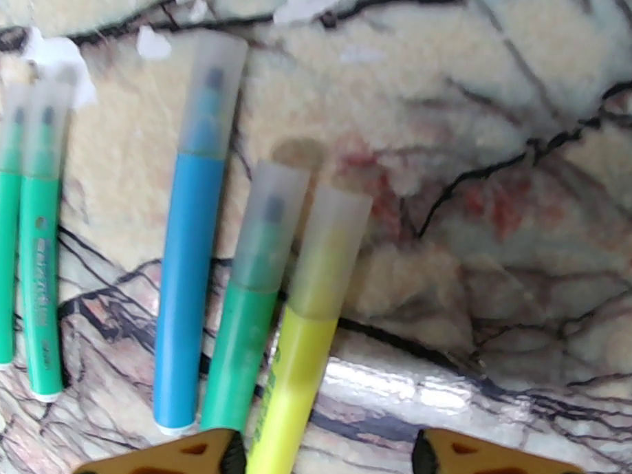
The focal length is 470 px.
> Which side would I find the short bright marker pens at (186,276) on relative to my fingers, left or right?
Left
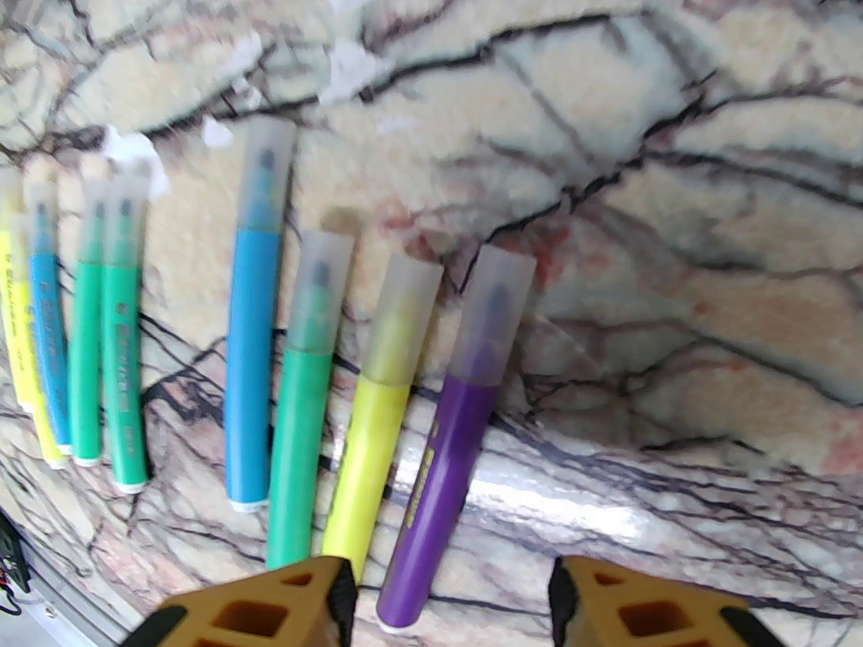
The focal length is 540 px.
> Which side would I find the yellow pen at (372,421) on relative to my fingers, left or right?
Left
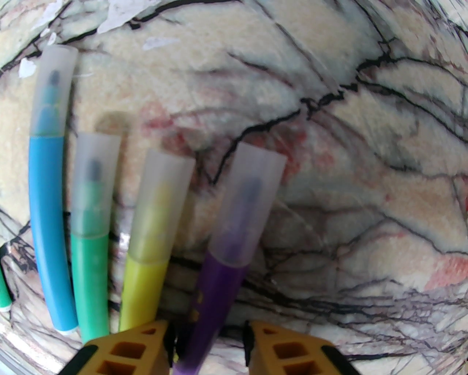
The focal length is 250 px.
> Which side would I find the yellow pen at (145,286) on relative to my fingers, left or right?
Left
